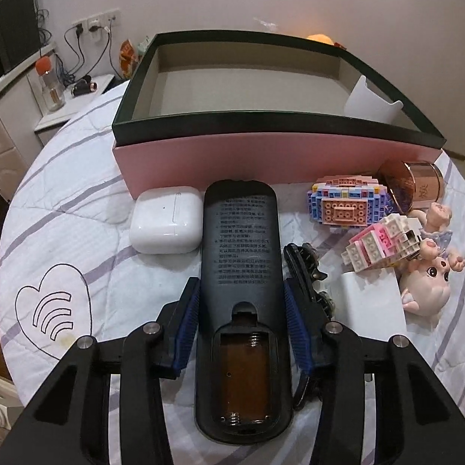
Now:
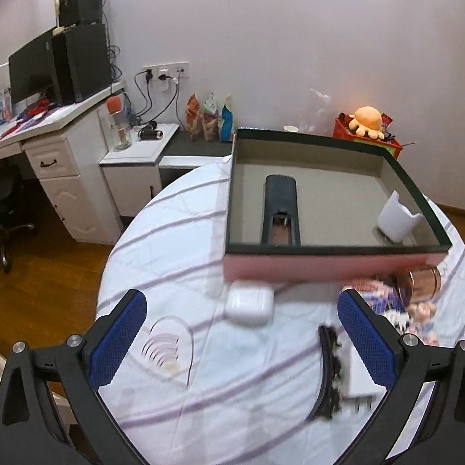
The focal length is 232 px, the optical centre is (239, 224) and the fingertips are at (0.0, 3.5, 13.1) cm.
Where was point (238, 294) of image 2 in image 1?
[145, 208]
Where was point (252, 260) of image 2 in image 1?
[163, 149]
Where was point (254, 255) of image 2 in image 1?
[166, 141]
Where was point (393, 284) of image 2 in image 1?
[382, 185]
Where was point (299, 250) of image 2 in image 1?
[232, 121]
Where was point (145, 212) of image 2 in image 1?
[49, 144]
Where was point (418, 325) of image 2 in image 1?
[435, 233]
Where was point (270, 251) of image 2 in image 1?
[189, 128]
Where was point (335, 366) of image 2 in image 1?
[324, 307]
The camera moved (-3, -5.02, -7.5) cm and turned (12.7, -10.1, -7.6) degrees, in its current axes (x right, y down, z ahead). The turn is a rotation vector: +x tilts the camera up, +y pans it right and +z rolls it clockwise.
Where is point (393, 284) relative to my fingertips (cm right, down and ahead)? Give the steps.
Match in image 1: (382, 185)
Lens distortion: too large to triangulate
Estimated depth ≈ 21.7 cm
Right of the camera ≈ 17.7 cm
Down from the camera ≈ 6.9 cm
Offset = (right, down, depth) - fingertips = (17.7, 6.9, 21.7) - (0.0, 3.5, 13.1) = (17.7, 3.4, 8.6) cm
Between the fingers? no
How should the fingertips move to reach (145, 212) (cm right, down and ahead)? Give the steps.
Match in image 1: (49, 144)
Lens distortion: too large to triangulate
Estimated depth ≈ 29.8 cm
Right of the camera ≈ -12.9 cm
Down from the camera ≈ -1.6 cm
Offset = (right, down, depth) - fingertips = (-12.9, -1.6, 29.8) - (0.0, 3.5, 13.1) = (-12.9, -5.1, 16.7) cm
Between the fingers? no
